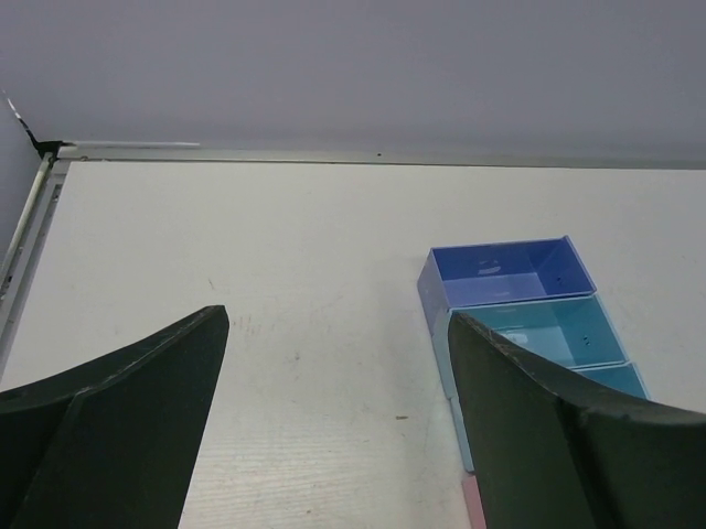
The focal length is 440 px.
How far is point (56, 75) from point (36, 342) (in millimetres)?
313

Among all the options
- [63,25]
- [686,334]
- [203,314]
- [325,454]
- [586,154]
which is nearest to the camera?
[203,314]

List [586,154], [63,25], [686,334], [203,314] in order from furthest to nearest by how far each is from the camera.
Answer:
[586,154] → [686,334] → [63,25] → [203,314]

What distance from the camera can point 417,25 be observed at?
0.492 m

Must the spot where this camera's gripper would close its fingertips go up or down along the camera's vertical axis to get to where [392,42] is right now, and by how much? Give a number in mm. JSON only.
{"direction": "up", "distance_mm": 285}

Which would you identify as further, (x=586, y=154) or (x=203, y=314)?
(x=586, y=154)

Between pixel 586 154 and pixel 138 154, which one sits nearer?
pixel 138 154

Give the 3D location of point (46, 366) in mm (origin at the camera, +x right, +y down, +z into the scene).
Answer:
(-302, 96, 426)

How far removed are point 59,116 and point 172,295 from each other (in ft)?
0.986

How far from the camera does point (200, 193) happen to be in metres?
0.563

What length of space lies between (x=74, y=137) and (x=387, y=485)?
59.5 centimetres

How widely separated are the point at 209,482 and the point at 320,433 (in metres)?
0.109

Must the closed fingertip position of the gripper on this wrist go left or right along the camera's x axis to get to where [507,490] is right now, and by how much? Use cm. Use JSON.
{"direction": "right", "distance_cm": 3.9}

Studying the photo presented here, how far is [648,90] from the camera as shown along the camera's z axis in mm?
601

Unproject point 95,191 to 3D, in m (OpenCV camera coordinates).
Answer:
(-0.325, -0.100, 0.547)

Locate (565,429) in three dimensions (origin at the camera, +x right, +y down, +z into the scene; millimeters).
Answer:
(34, 25, 67)

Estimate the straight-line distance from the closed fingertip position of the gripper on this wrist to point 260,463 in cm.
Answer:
31.2

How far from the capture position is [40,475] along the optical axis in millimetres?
63

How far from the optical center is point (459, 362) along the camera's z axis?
133 mm

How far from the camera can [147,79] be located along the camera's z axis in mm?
523

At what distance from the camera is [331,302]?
500 mm

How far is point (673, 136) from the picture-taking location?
0.686 meters

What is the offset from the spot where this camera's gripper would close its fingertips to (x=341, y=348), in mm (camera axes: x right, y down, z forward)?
(-5, 69, 322)

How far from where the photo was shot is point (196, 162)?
0.591 metres

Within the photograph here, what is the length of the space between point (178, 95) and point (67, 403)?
566 mm

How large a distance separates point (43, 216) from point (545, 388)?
0.610 m

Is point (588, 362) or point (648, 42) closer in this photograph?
point (588, 362)
